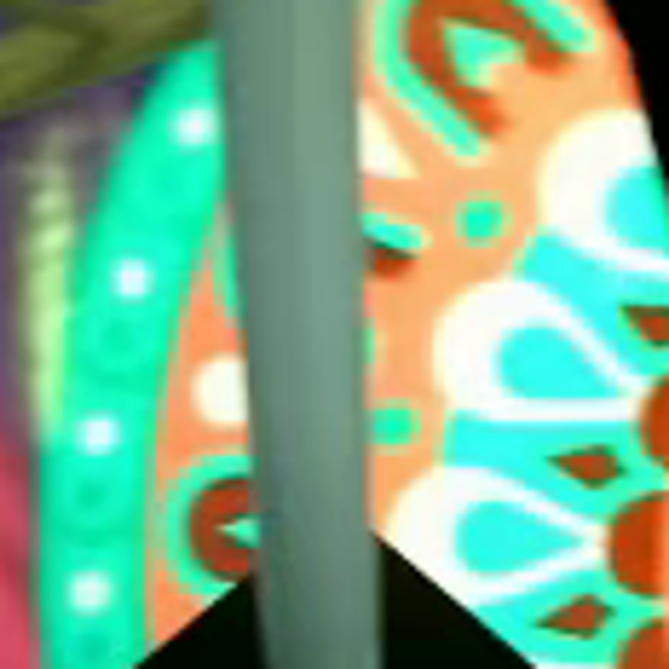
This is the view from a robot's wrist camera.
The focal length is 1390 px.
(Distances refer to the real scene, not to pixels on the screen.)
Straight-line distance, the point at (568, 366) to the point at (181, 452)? 11.1 centimetres
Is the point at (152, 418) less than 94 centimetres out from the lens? Yes
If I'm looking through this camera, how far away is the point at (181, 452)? 39.4 centimetres
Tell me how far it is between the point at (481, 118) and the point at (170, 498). 13.7 centimetres
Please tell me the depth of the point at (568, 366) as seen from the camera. 37.0 centimetres
